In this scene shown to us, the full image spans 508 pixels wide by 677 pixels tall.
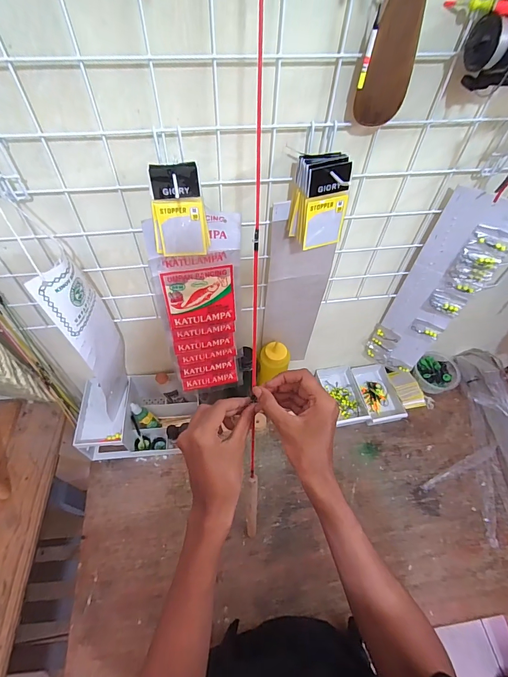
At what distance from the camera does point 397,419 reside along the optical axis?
30.50 inches

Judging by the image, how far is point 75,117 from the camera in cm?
34.3

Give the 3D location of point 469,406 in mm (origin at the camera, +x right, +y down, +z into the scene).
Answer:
(504, 159, 813)

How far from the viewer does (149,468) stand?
0.717 m

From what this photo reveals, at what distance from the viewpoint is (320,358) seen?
97.9 centimetres

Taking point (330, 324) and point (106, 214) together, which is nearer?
point (106, 214)

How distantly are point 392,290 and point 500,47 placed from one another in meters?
0.368

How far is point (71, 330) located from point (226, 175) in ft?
0.895

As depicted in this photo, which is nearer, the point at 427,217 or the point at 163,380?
the point at 427,217

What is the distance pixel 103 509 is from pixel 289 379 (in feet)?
1.648

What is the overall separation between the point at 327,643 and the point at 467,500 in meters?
0.408

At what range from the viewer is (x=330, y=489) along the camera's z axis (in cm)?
36.9

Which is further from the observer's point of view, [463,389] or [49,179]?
[463,389]

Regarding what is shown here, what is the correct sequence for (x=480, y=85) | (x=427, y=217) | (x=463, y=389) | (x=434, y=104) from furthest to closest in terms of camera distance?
1. (x=463, y=389)
2. (x=427, y=217)
3. (x=434, y=104)
4. (x=480, y=85)

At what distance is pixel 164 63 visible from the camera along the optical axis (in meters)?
0.317

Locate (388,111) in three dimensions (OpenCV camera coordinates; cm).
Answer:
(13.8, -23.4, 35.7)

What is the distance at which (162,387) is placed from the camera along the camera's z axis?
2.351 ft

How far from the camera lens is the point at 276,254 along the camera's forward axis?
1.613ft

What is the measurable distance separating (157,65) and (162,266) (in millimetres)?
213

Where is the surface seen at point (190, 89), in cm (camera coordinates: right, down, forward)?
(-6.2, -24.2, 33.8)

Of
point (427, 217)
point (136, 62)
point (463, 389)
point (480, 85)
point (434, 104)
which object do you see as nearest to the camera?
point (136, 62)

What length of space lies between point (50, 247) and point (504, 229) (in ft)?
1.946

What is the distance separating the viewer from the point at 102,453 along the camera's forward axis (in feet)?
2.388
